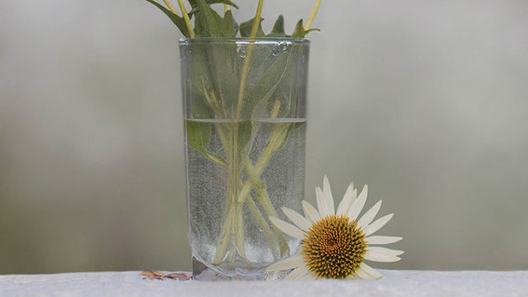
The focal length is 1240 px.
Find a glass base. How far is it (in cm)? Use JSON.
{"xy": [217, 276], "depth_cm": 66.9}
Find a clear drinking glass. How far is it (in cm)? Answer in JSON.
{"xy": [243, 149], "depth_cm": 66.7}
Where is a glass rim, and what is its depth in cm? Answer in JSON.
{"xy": [245, 40], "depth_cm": 66.2}
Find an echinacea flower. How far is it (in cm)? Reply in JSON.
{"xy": [336, 237], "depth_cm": 68.3}
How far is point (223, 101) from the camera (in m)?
0.666
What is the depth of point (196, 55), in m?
0.667
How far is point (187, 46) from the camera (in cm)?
67.2
